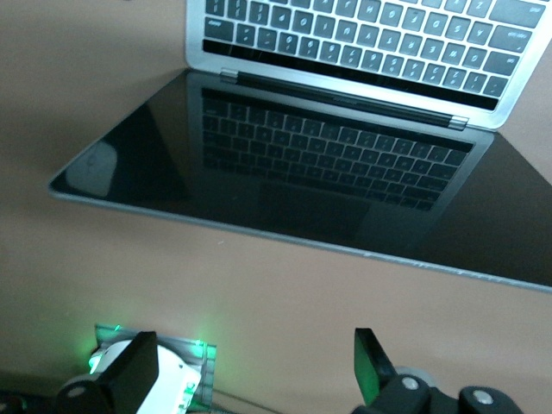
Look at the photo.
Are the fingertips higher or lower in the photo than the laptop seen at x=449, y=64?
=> Lower.
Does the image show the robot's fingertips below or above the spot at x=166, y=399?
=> Above.
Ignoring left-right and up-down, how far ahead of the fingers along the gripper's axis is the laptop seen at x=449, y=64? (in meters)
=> 0.138 m.
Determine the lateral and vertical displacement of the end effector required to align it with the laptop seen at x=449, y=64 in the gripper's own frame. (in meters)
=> Right by 0.158 m and up by 0.177 m.
